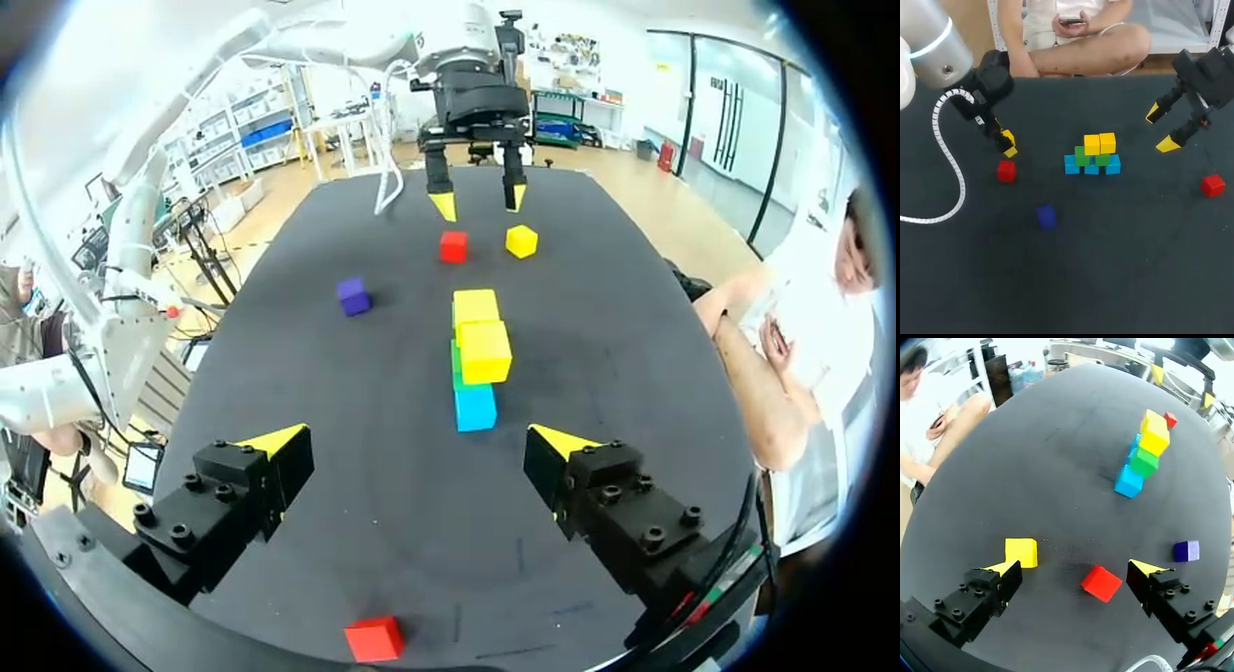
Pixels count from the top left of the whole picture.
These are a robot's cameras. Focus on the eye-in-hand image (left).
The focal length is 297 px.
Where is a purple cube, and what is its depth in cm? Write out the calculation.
Position in the image: (351, 296)
Edges: (348, 279), (360, 313)
Apparent size = √((360 - 348)² + (313 - 279)²) = 36 px
Real size ≈ 4.2 cm
Depth = focal length × real size / apparent size = 297 × 4.2 / 36 = 34.7 cm
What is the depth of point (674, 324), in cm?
28.0
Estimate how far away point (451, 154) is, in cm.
294.2
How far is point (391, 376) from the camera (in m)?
0.28
